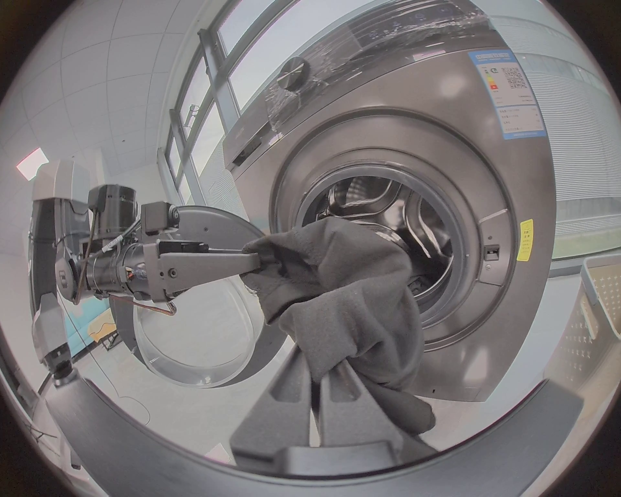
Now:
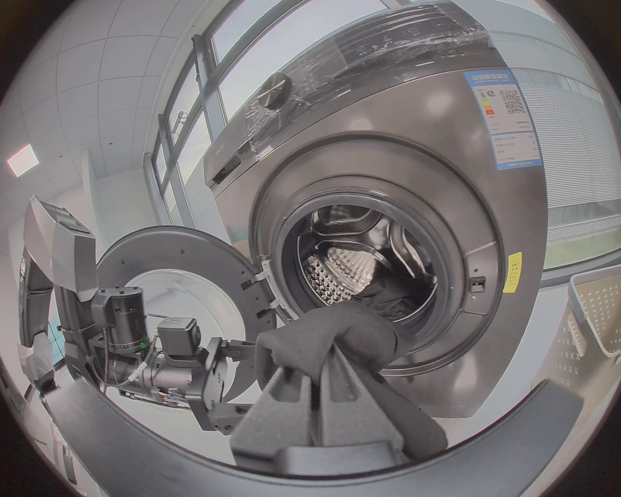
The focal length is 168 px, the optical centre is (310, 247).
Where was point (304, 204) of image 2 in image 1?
[324, 178]
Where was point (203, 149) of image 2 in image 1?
[216, 140]
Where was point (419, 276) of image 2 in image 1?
[435, 257]
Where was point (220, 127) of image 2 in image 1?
[233, 116]
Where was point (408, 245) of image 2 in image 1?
[424, 225]
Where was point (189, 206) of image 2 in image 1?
[204, 198]
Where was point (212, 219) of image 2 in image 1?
[227, 209]
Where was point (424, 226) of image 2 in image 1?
[439, 194]
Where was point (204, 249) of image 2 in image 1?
[227, 226]
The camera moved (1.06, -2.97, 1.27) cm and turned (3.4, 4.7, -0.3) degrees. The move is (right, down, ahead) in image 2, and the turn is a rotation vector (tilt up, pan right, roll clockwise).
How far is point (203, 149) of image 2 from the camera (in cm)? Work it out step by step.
Match in image 1: (216, 140)
Lens distortion: too large to triangulate
Estimated depth ≈ 144.8 cm
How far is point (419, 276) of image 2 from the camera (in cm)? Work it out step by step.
Match in image 1: (435, 257)
Lens distortion: too large to triangulate
Estimated depth ≈ 45.6 cm
